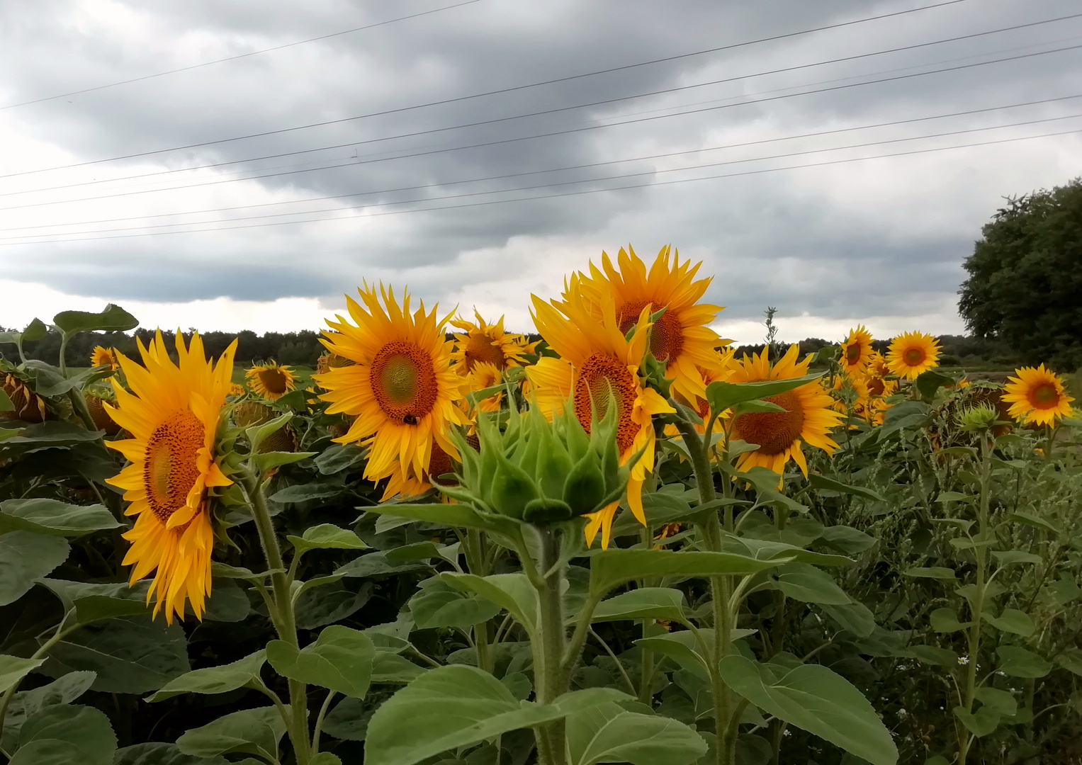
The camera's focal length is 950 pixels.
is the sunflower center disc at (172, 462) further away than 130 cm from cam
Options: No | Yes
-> No
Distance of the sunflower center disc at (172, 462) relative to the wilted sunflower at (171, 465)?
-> 0.3 cm
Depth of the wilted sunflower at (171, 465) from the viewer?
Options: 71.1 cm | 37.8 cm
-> 71.1 cm
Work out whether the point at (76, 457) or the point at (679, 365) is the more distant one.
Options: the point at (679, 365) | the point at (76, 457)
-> the point at (76, 457)
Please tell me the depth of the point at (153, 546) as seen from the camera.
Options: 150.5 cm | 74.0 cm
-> 74.0 cm
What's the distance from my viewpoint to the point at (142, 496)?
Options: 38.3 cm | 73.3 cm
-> 73.3 cm
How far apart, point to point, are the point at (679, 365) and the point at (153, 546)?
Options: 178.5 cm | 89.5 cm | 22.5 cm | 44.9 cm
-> 44.9 cm
